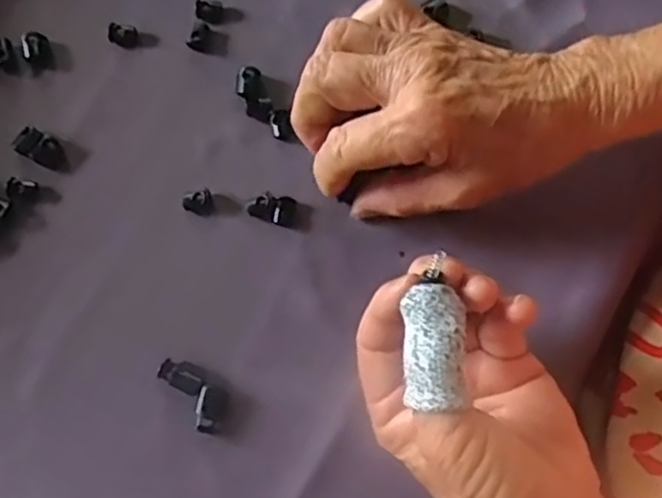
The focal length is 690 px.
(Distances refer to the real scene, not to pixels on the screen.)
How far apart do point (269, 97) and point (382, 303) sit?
13.6 cm

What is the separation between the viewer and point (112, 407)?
1.022 ft

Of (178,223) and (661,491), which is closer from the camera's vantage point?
(661,491)

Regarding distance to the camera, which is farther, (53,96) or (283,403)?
(53,96)

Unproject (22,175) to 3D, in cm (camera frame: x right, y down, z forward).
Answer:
(-15.1, -3.6, 33.7)

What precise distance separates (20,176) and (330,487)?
210mm

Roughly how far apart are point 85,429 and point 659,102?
0.282 metres

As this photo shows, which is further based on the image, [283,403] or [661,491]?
[283,403]

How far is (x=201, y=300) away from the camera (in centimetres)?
32.0

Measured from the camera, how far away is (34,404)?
313 millimetres

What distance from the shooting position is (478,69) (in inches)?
11.00

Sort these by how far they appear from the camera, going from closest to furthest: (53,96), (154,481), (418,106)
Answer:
(418,106) < (154,481) < (53,96)

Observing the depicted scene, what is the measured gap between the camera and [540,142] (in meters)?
0.275

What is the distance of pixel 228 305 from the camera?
0.320 meters

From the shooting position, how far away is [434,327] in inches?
9.72

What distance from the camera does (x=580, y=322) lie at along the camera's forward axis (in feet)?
1.056

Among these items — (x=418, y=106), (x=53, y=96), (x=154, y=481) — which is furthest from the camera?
(x=53, y=96)

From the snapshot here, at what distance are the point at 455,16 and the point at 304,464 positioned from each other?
0.235m

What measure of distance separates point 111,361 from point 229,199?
3.68 inches

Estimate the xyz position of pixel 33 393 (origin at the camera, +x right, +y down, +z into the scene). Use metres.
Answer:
(-0.136, 0.066, 0.314)

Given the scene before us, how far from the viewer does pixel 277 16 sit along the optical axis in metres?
0.359

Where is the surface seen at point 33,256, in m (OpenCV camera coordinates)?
(-0.142, 0.003, 0.328)

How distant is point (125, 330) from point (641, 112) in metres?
0.242
